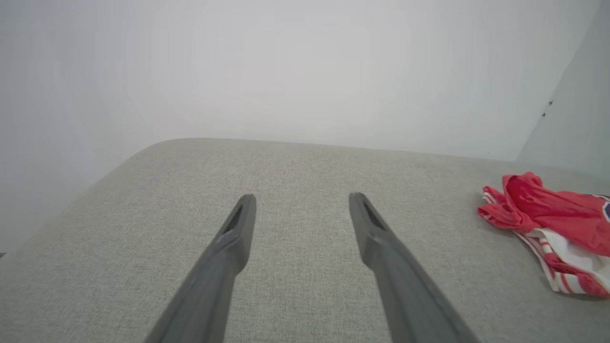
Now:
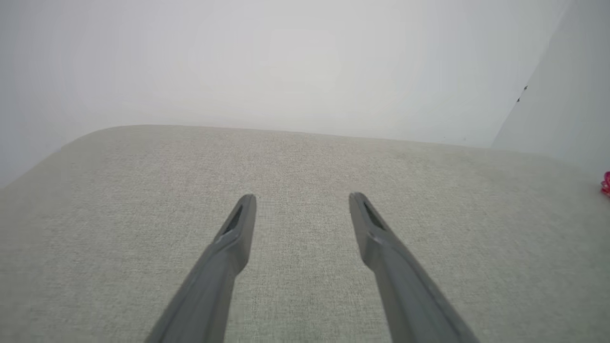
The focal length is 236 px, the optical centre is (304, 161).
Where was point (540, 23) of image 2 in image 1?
[560, 42]
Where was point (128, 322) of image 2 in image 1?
hidden
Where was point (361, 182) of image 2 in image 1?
[384, 186]
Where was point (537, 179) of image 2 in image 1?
[555, 189]
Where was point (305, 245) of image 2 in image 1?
[336, 231]
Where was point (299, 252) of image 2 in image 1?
[332, 236]
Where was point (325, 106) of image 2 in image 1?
[352, 122]
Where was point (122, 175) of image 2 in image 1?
[189, 176]
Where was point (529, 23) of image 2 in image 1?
[548, 42]
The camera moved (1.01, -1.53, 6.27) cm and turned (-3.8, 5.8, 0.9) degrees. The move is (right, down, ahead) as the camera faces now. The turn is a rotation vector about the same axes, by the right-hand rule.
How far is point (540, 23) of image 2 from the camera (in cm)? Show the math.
Match in image 1: (560, 42)
Lens distortion: too large to triangulate
Depth by eye ≈ 56.2 cm
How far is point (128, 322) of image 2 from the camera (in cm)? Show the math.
Match in image 1: hidden, so can't triangulate
Depth by eye ≈ 15.9 cm
